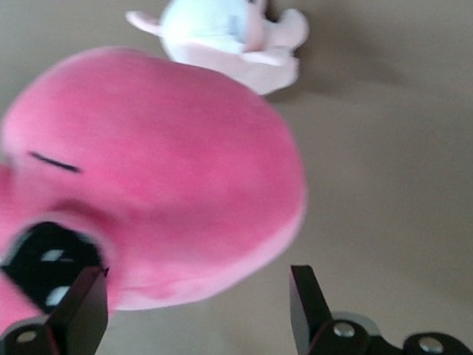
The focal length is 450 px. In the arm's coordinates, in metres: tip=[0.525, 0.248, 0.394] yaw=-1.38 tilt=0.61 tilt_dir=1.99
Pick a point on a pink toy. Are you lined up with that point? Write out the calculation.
Pink toy: at (135, 150)
Spot straight below the gripper: (249, 240)
Gap right in the image ≈ -0.039 m
Gap up in the image ≈ 0.041 m
Image right, in the arm's axes = (cos(yaw), sin(yaw)) = (cos(-1.38), sin(-1.38)) = (0.190, -0.982)
Image up, in the arm's axes = (-sin(yaw), cos(yaw)) = (0.982, 0.190)
Move = gap right * image right + gap up * image up = -0.039 * (0.190, -0.982) + 0.041 * (0.982, 0.190) = (0.033, 0.046) m
New position = tip + move = (0.525, 0.248) + (0.033, 0.046) = (0.558, 0.294) m
Length of the move = sqrt(0.033^2 + 0.046^2) = 0.057 m
Lined up (within 0.02 m)? 0.057 >= 0.02, so no
